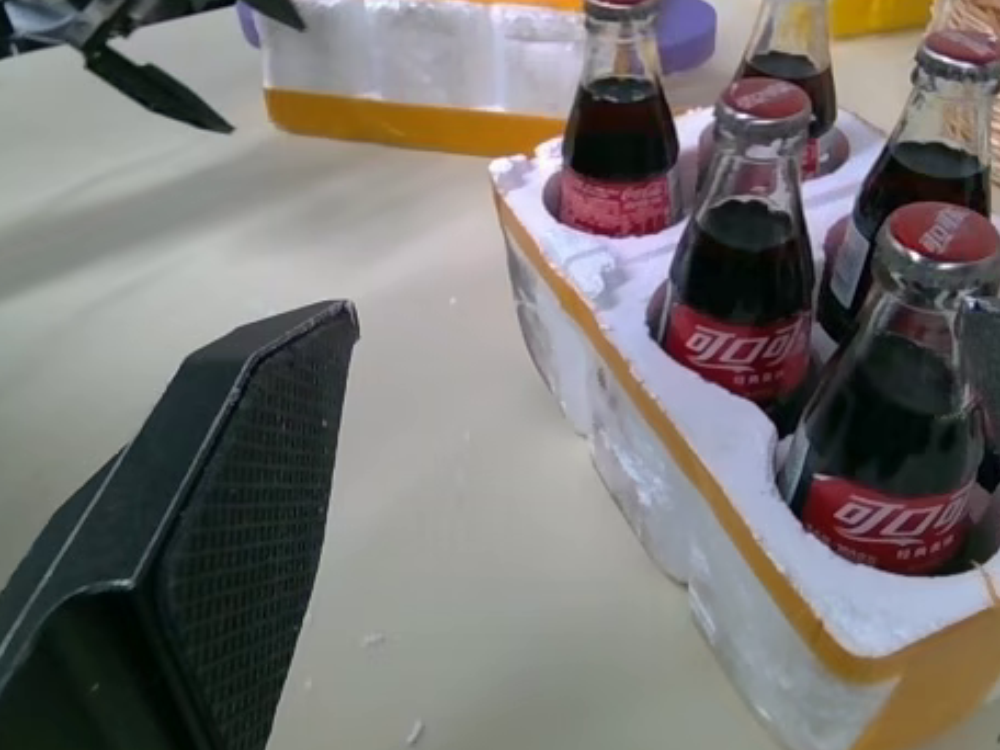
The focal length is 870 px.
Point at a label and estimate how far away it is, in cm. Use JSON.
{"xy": [906, 536], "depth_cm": 22.0}
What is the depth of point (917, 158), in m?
0.287
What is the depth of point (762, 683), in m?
0.258
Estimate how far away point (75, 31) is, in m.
0.414
